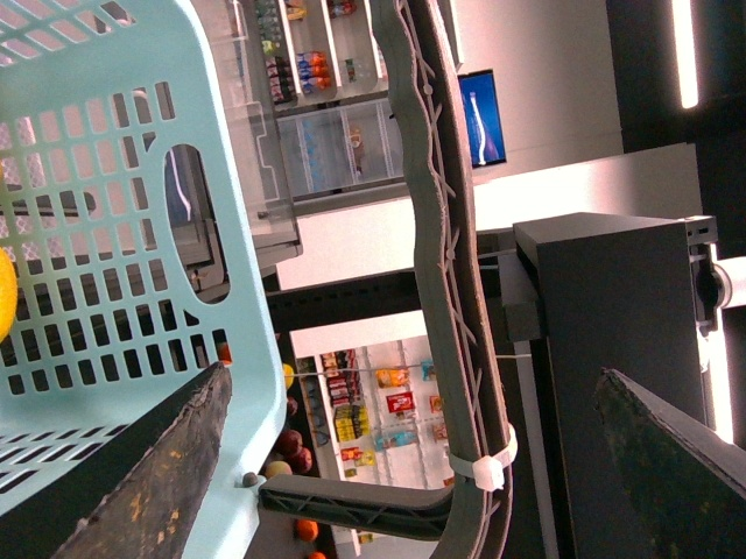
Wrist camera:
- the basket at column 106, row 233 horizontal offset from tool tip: Left by 18.9 cm
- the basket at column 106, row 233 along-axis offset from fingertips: 21.1 cm
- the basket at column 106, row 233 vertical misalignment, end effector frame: Down by 5.7 cm
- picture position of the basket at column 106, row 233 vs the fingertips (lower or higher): Higher
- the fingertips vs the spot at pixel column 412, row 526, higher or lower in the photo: Higher
